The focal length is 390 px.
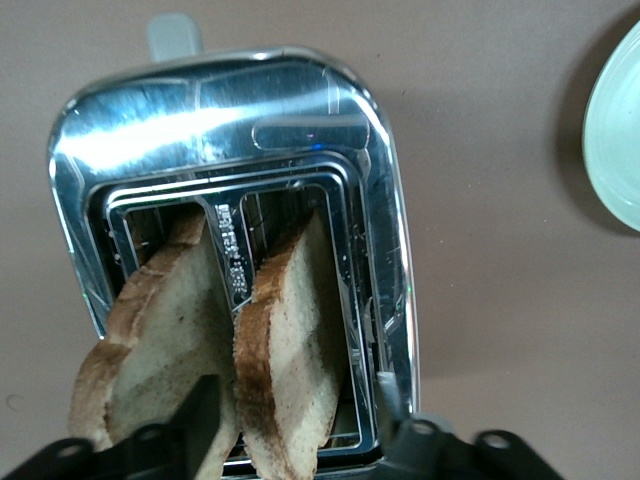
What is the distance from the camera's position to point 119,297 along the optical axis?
0.157 metres

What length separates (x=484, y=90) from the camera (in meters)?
0.312

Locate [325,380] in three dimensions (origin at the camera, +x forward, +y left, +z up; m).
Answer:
(0.189, -0.001, -0.066)

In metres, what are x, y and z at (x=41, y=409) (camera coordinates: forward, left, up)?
(0.426, 0.312, -0.183)

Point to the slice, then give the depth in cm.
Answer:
[290, 350], 15.8 cm

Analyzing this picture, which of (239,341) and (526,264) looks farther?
(526,264)

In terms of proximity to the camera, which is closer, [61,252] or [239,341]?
[239,341]

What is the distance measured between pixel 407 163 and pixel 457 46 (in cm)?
9.7

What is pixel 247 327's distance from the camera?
0.481 ft

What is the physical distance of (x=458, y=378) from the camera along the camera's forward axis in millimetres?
399

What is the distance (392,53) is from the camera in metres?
0.306

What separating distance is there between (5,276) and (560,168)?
1.722 ft

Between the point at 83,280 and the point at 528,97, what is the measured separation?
33.7cm

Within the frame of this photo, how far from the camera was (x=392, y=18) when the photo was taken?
299mm

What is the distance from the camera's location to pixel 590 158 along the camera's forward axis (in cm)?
30.6

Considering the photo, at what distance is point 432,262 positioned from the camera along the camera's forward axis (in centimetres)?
36.0

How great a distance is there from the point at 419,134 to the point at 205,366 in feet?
0.813

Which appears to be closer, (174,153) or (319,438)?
(174,153)
